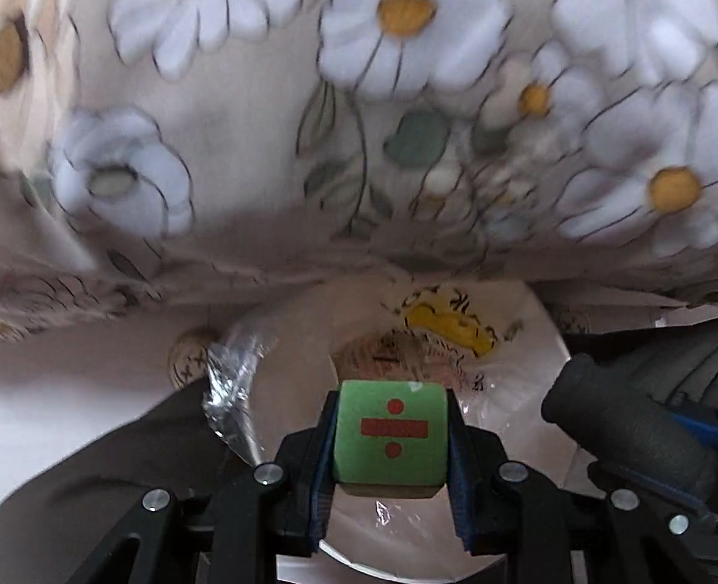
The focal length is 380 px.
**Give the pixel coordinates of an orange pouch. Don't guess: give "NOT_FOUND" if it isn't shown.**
NOT_FOUND

**Point to a floral bedspread. Don't guess: give "NOT_FOUND" if it isn't shown.**
(394, 95)

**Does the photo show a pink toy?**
no

